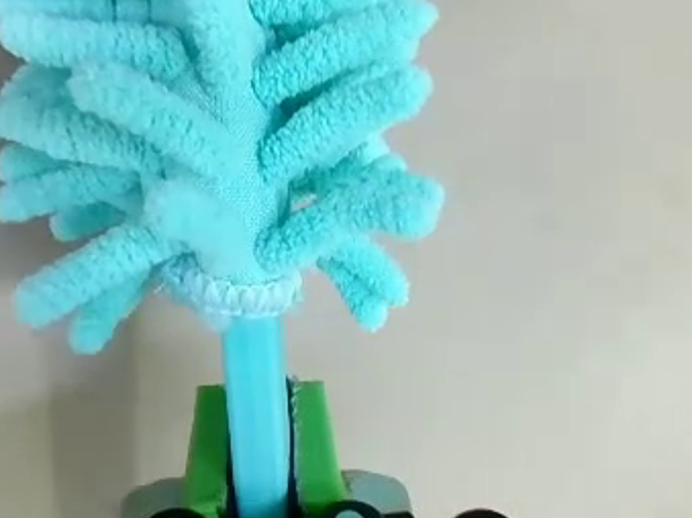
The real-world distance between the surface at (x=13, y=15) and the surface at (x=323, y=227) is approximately 6 cm.
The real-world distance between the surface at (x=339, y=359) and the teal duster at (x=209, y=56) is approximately 12 cm.
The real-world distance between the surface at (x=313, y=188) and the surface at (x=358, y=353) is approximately 11 cm.
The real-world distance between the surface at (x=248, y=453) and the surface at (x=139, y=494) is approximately 2 cm.
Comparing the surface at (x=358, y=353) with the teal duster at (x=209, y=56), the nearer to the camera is the teal duster at (x=209, y=56).
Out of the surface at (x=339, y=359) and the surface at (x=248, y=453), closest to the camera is the surface at (x=248, y=453).
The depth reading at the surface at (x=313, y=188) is 11 cm.
